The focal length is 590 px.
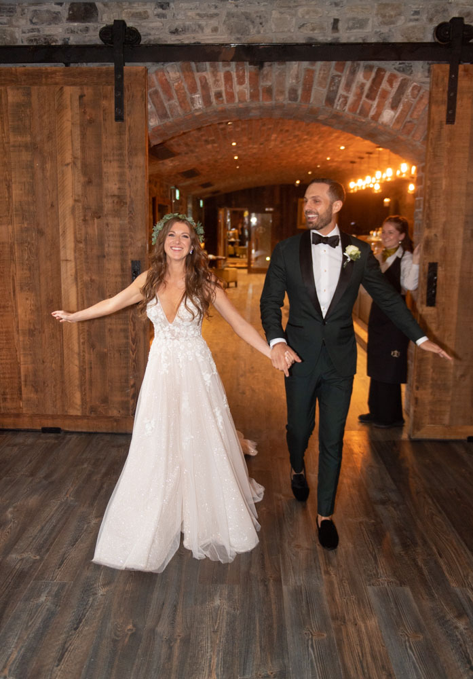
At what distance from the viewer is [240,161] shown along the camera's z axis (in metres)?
13.7

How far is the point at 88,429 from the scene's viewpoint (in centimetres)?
473

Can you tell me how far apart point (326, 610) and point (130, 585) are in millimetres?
889

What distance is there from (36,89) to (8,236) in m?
1.10

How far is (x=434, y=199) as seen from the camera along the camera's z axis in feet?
14.1

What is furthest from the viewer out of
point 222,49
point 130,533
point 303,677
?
point 222,49

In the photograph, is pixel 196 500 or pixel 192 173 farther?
pixel 192 173

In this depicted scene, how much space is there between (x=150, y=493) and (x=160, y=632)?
26.9 inches

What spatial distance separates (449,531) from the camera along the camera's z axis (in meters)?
3.22

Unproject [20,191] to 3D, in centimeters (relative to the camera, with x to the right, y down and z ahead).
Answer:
(-163, -111, 446)

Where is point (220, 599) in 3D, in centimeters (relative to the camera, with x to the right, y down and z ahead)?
(-7, 115, 261)

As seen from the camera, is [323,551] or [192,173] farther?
[192,173]

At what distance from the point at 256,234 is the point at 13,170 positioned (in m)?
17.6

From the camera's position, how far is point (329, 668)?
2211mm

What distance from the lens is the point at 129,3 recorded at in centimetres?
426

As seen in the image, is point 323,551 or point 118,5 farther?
point 118,5

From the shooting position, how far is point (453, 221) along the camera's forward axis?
432cm

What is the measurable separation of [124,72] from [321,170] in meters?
13.3

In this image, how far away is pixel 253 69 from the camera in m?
4.31

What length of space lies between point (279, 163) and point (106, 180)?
1099cm

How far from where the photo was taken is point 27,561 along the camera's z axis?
2.89m

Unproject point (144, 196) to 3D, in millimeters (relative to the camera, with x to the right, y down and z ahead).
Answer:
(-681, -1054, 4359)

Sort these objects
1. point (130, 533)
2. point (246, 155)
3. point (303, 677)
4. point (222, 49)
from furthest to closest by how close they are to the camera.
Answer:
point (246, 155), point (222, 49), point (130, 533), point (303, 677)
